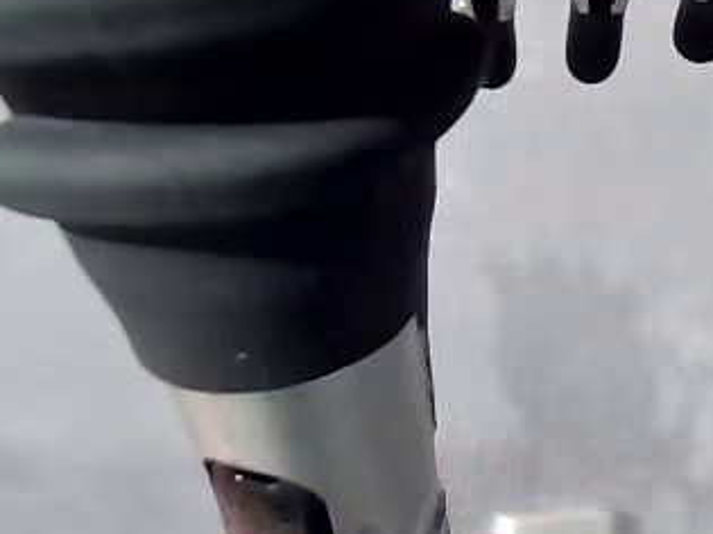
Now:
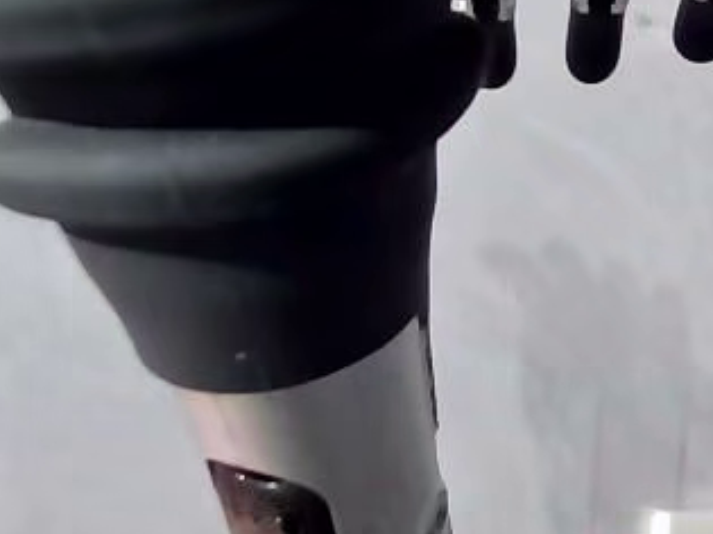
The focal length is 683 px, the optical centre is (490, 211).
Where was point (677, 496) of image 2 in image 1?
[529, 500]
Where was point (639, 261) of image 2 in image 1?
[495, 282]
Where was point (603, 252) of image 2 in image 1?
[457, 276]
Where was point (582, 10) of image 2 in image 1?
on the gripper
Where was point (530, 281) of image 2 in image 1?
hidden
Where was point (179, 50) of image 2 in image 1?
on the gripper
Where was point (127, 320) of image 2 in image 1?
on the gripper
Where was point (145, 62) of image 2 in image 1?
on the gripper
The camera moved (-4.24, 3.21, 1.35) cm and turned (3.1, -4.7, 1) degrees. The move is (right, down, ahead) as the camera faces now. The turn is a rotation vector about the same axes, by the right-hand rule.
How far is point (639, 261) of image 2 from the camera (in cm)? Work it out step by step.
Match in image 1: (495, 282)
Lens distortion: small
Without the rotation = (495, 282) rotated by (-3.1, 4.7, -1) degrees = (553, 319)
Parallax in x = 553 - 639 = -86 px
Pixels from centre = 553 - 490 = 63 px
Depth = (focal length × move right - pixels from centre × move ahead) / parallax = (683 × (-4.24) - 63 × 1.35) / (-86) = (-2895.92 - 85.05) / (-86) = -2980.97 / (-86) = 34.7 cm
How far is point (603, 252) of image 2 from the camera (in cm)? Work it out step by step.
Match in image 1: (457, 276)
Lens distortion: small
Without the rotation = (457, 276) rotated by (-3.1, 4.7, -1) degrees = (515, 314)
Parallax in x = 515 - 603 = -88 px
Pixels from centre = 515 - 490 = 25 px
Depth = (focal length × move right - pixels from centre × move ahead) / parallax = (683 × (-4.24) - 25 × 1.35) / (-88) = (-2895.92 - 33.75) / (-88) = -2929.67 / (-88) = 33.3 cm
